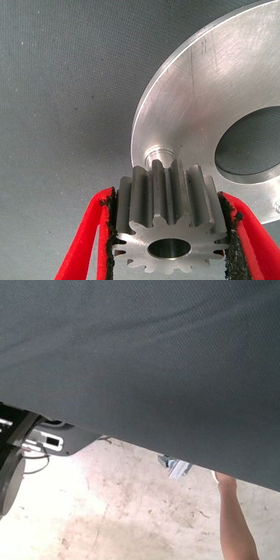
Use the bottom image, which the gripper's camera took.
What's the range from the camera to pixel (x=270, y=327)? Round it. Maybe 16cm.
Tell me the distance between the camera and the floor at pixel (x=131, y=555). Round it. That's 185cm.
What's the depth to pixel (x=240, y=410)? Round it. Around 19cm.
